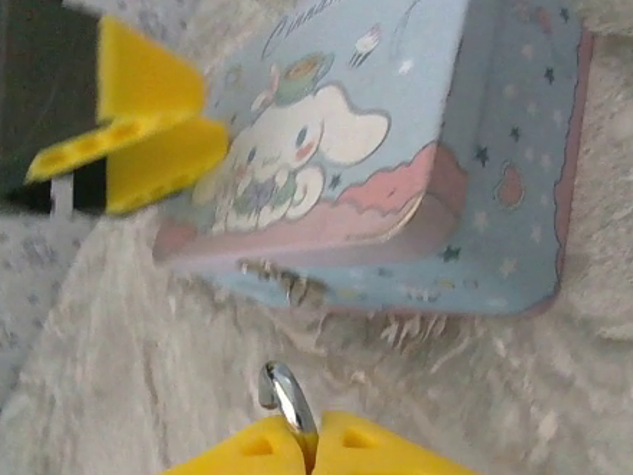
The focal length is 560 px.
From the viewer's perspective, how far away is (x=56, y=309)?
655 mm

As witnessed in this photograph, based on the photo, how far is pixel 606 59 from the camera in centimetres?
21.0

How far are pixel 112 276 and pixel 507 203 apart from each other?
463 millimetres

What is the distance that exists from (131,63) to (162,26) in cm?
64.1

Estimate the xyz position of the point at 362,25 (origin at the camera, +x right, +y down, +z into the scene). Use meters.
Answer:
(0.016, -0.073, 0.192)

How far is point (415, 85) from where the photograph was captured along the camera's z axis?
153 mm

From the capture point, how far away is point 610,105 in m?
0.201

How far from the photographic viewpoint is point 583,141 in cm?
20.3

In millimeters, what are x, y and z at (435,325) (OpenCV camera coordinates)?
(47, 34, 221)

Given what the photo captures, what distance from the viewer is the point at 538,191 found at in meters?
0.178

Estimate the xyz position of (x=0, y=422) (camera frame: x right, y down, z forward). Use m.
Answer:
(-0.367, 0.215, 0.640)

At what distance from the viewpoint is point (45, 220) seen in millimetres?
677

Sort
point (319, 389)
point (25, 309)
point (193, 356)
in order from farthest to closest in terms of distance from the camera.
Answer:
1. point (25, 309)
2. point (193, 356)
3. point (319, 389)

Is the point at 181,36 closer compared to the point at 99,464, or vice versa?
the point at 99,464

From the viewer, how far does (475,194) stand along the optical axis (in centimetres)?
15.1

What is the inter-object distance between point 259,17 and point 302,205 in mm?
412

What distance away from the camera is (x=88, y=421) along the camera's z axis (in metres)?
0.446

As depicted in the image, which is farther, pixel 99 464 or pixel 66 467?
pixel 66 467

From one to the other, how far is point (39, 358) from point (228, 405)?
415mm

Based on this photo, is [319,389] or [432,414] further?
[319,389]

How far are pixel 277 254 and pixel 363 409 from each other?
9.0cm

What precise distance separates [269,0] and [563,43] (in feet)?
1.275

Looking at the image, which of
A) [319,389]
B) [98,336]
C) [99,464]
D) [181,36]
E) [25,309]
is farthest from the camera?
[181,36]
